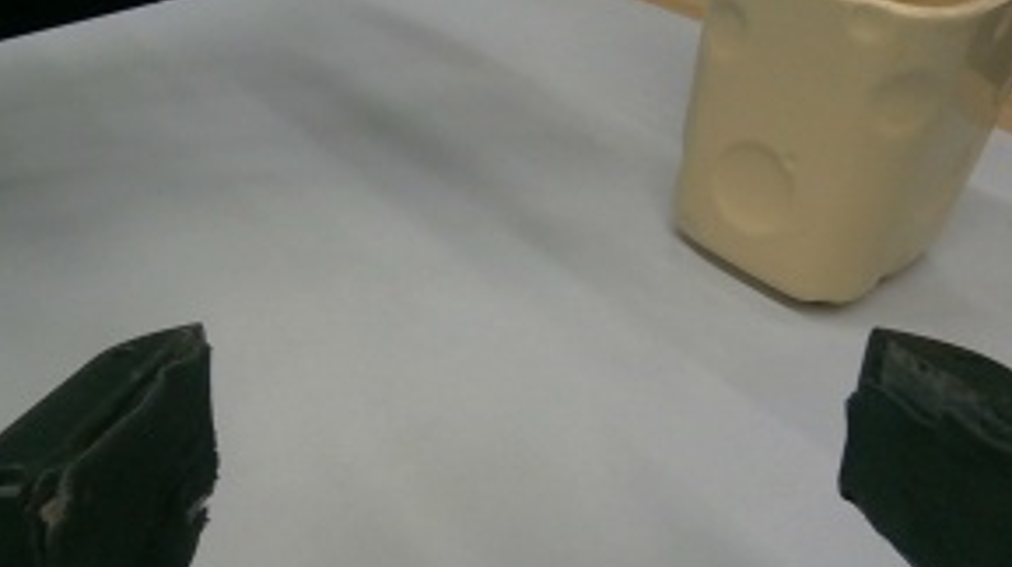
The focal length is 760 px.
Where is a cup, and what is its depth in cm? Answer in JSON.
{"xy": [849, 134], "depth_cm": 22.5}
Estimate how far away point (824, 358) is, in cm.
25.8
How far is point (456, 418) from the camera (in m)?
0.24
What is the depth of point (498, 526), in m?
0.22
